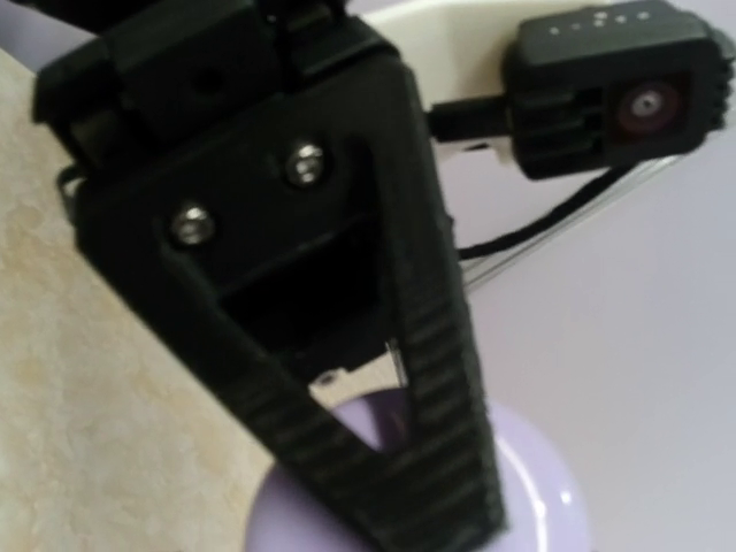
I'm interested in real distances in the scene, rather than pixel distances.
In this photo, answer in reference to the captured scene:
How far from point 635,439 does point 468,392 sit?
2.221 feet

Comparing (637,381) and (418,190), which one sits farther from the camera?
(637,381)

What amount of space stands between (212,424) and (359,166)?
0.428 m

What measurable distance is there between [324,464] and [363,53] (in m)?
0.068

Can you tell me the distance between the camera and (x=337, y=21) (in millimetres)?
103

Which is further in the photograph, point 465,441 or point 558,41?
point 558,41

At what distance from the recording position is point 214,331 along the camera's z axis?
8.5cm

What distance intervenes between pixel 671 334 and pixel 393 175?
710 mm

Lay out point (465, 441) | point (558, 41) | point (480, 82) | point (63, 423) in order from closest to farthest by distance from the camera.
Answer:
point (465, 441)
point (558, 41)
point (480, 82)
point (63, 423)

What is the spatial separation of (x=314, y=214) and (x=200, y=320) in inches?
1.06

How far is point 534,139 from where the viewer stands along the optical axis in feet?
0.416

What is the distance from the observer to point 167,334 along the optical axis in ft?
0.283

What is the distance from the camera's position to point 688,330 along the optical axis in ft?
2.200

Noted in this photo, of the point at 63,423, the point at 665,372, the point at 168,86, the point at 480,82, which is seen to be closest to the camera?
the point at 168,86

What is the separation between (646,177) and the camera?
0.811 meters

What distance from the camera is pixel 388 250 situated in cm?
8.8

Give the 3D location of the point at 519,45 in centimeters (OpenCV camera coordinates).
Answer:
(3.4, -5.0, 12.1)

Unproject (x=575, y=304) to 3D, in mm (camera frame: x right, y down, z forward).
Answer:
(298, 39, 791)

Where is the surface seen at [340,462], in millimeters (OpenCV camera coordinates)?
(-3, 24, 75)

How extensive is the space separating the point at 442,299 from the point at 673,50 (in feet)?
0.262

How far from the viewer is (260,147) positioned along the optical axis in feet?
0.313

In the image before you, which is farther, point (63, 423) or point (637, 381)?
point (637, 381)

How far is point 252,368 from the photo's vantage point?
0.270 ft
